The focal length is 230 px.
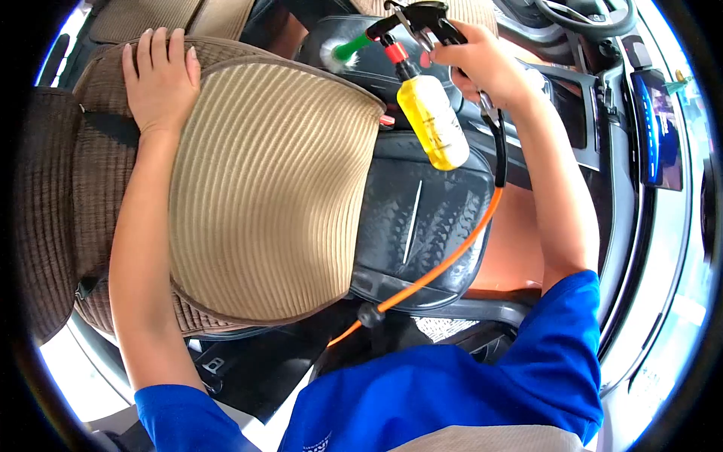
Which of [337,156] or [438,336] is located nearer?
[337,156]

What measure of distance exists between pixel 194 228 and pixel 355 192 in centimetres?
39.5

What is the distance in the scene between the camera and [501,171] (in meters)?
0.253

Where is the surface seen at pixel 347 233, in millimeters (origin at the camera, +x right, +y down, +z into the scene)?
(-51, 57, 605)

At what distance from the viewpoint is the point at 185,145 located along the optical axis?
0.795 feet

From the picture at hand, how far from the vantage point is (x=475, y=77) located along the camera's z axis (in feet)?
0.546

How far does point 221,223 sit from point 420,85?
37.5 centimetres

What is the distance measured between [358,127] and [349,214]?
231 mm

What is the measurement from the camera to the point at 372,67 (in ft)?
1.313

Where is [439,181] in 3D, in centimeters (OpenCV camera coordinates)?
(19.4, -8.2, 60.1)

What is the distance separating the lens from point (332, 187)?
518 millimetres

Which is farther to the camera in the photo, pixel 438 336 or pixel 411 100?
pixel 438 336

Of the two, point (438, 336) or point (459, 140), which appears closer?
point (459, 140)

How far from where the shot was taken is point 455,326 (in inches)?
55.57

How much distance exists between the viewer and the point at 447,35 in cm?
17.5

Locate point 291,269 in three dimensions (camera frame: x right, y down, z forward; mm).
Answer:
(-159, 121, 454)

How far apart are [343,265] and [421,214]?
25.1 centimetres

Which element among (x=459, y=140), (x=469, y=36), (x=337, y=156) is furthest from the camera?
(x=337, y=156)

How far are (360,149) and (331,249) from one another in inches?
9.89

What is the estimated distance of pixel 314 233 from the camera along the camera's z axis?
528 mm

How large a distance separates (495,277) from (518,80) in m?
1.081

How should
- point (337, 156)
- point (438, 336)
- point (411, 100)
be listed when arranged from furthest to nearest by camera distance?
point (438, 336), point (337, 156), point (411, 100)

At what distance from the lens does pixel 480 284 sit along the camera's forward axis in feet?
3.338
